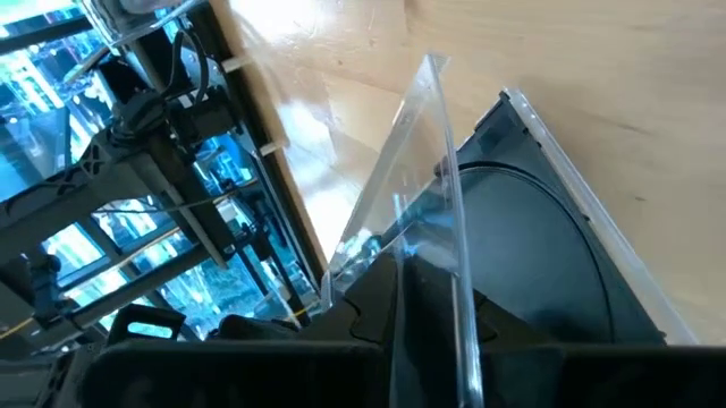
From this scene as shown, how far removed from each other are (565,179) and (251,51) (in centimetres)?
32.2

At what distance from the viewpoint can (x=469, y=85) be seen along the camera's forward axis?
0.158 metres

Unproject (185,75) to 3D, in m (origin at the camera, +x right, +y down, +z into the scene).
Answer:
(-0.217, -0.159, 0.437)

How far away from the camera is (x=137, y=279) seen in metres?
0.896

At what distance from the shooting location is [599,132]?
12.2cm

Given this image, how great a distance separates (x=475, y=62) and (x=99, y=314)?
1.030 m

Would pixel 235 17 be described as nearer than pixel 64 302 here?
Yes

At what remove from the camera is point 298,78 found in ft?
0.990

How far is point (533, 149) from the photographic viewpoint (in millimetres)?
143

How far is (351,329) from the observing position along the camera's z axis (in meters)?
0.063

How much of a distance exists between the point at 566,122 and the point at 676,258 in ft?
0.192

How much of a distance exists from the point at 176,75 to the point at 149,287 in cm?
67.8

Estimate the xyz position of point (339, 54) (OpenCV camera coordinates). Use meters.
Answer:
(-0.017, -0.097, 0.231)

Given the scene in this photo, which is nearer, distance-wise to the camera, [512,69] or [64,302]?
[512,69]

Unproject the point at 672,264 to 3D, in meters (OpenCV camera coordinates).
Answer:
(0.105, 0.020, 0.125)

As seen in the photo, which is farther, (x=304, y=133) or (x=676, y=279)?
(x=304, y=133)

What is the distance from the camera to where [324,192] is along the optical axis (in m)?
0.402

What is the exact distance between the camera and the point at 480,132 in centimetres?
16.1

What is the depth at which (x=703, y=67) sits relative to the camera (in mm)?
92

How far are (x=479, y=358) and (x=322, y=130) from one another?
281mm

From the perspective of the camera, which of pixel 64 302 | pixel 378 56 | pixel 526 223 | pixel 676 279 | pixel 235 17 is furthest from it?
pixel 64 302

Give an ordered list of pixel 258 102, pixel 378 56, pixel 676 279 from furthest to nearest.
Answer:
1. pixel 258 102
2. pixel 378 56
3. pixel 676 279

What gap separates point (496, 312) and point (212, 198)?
2.754ft
